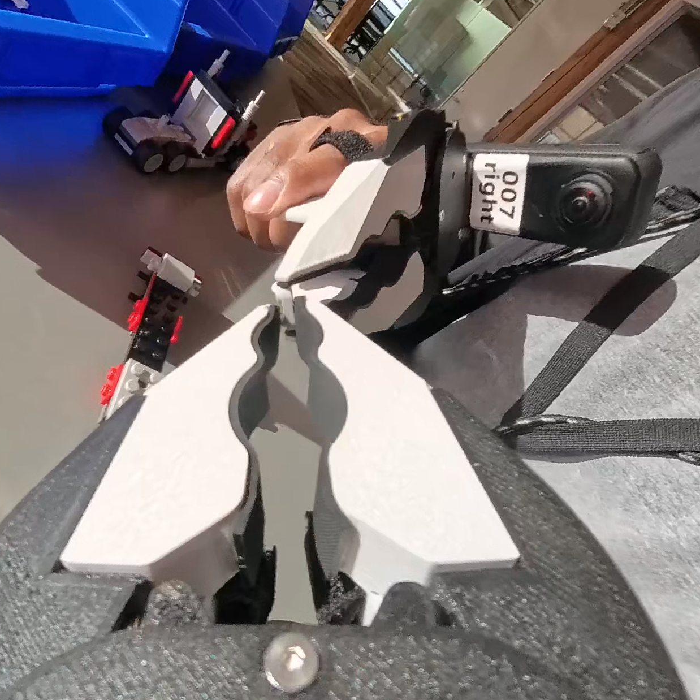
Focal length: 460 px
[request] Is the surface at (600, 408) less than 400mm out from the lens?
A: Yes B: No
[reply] A
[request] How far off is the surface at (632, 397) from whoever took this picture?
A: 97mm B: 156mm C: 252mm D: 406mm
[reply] C
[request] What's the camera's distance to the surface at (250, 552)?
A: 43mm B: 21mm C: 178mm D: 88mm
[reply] C
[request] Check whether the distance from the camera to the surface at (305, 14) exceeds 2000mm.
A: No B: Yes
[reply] A
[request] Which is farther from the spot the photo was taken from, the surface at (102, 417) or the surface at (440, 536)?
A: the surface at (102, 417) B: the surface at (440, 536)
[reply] A
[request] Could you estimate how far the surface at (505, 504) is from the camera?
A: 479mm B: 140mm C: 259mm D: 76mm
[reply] D
